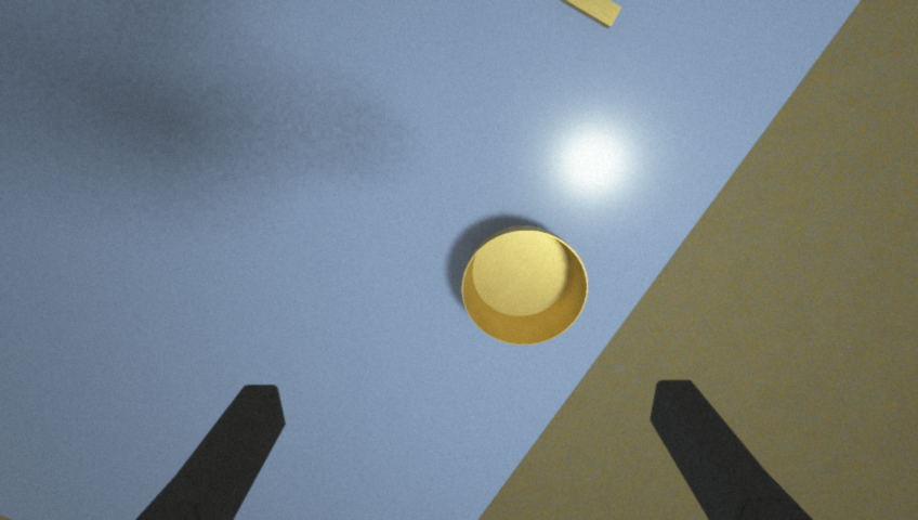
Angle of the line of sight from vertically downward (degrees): 20 degrees
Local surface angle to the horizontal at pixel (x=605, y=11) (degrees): 0 degrees
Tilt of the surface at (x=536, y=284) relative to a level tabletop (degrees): 0 degrees
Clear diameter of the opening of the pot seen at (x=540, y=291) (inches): 4.7 in
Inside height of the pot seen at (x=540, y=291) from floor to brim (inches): 1.9 in
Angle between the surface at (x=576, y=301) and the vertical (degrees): 7 degrees
